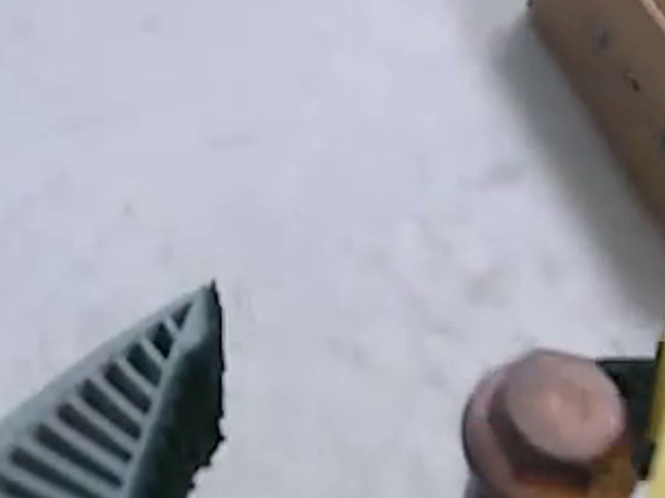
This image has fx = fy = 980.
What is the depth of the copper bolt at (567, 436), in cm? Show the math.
Actual size ≈ 1.9 cm
Endpoints: (465, 454), (626, 427)
Apparent size = √((626 − 465)² + (454 − 427)²) = 163 px
Depth = focal length × actual size ÷ apparent size = 980 × 1.9 ÷ 163 = 11.4 cm
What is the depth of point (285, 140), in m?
0.335
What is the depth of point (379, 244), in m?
0.310
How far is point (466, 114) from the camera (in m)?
0.351
